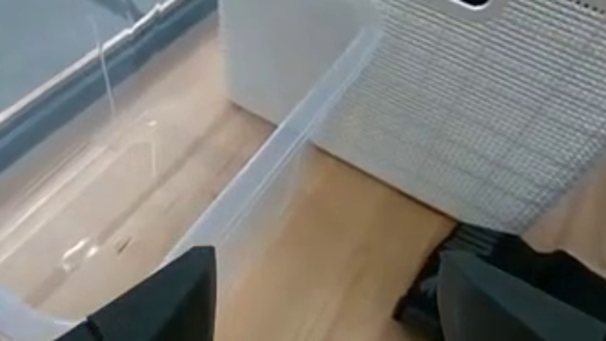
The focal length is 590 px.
Calculate the distance from the spot at pixel (73, 108) to the spot at pixel (253, 2). I need it in metres. Just the number.
0.166
Could you estimate how much farther the spot at pixel (599, 205) is from the camera than the spot at pixel (330, 92), in metres? Just the number.
0.186
How far off is the spot at pixel (253, 2) from whoever took this picture, in metres? Just the number.
0.403
